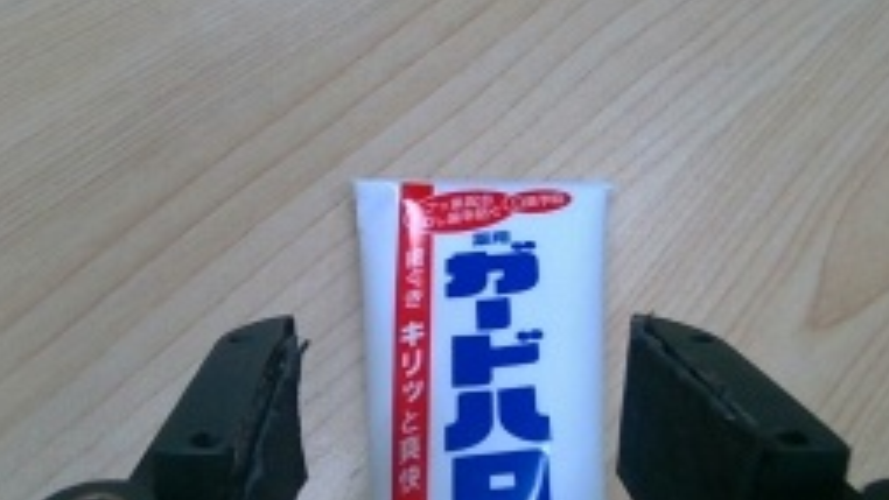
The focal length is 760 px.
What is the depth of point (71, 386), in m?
0.17
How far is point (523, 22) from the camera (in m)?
0.21
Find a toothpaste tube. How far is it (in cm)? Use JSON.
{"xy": [481, 253], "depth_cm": 16.5}
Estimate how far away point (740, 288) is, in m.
0.18
